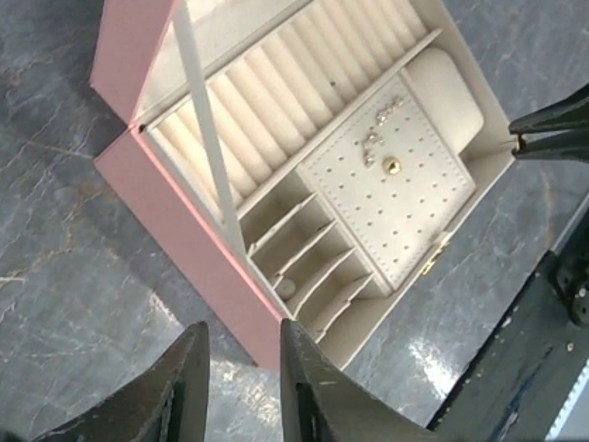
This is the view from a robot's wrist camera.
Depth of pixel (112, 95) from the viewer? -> 24.8 centimetres
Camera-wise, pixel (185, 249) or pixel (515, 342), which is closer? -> Pixel (185, 249)
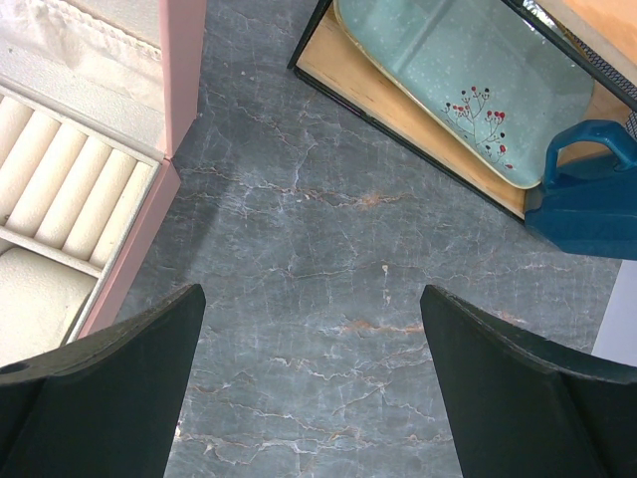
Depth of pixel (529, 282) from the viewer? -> 35.2 centimetres
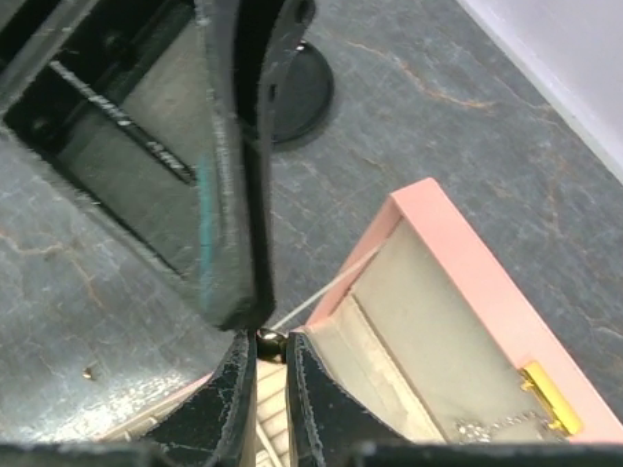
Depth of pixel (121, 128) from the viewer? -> 14.3 centimetres
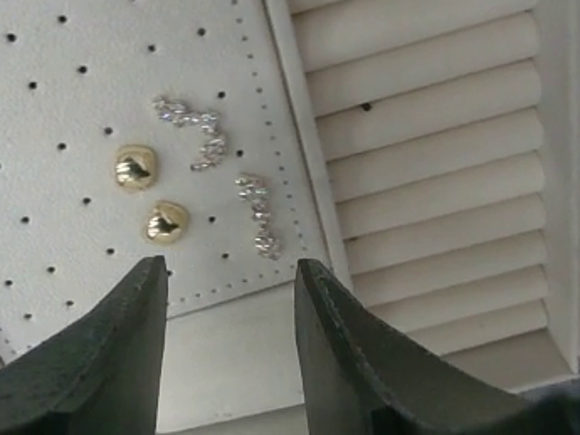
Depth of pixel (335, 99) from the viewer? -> 16.7 centimetres
